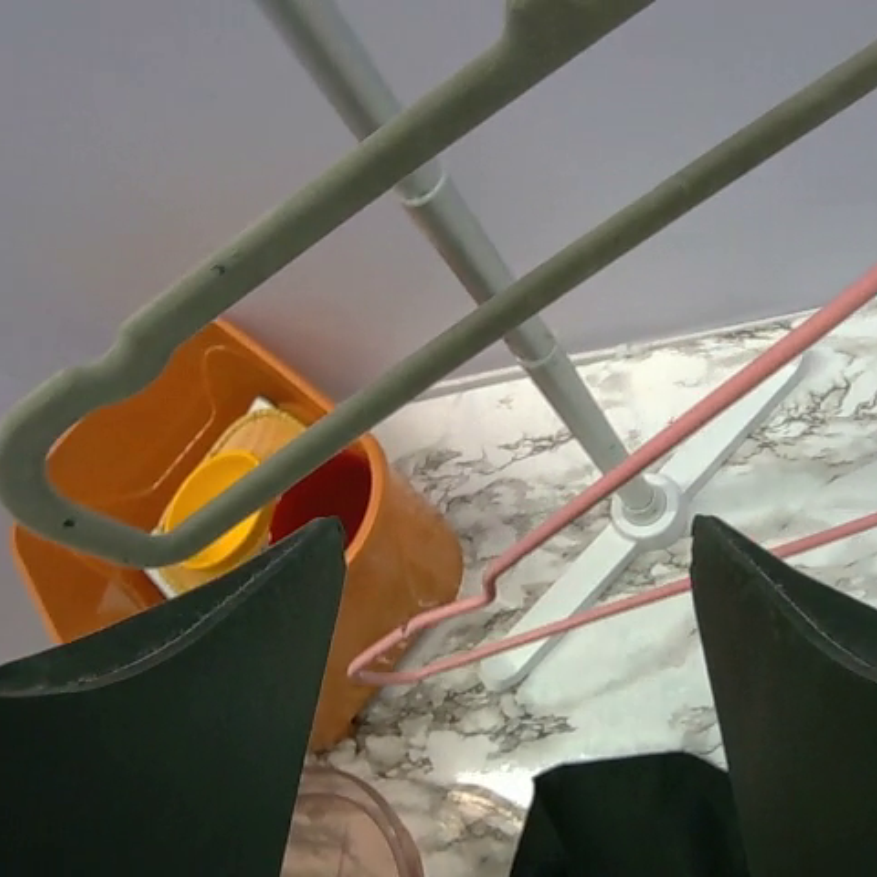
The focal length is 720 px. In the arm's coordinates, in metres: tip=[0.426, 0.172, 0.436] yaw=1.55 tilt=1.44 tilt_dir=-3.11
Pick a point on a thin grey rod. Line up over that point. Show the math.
Thin grey rod: pixel (313, 28)
Where the gripper would land: (774, 773)
Offset right in the image ≈ -0.049 m
Offset up in the image ≈ 0.160 m
Image right, in the arm's axes = (cos(yaw), sin(yaw)) = (cos(1.55), sin(1.55)) = (0.021, 1.000)
Image up, in the arm's axes = (-sin(yaw), cos(yaw)) = (-1.000, 0.021)
Move = offset right × image right + offset up × image up = -0.049 × (0.021, 1.000) + 0.160 × (-1.000, 0.021) = (-0.161, -0.046) m
New position = tip + move = (0.426, 0.172) + (-0.161, -0.046) = (0.265, 0.126) m
Distance to move = √((-0.161)² + (-0.046)²) = 0.167 m
Already lined up (within 0.02 m)? 0.167 ≥ 0.02, so no
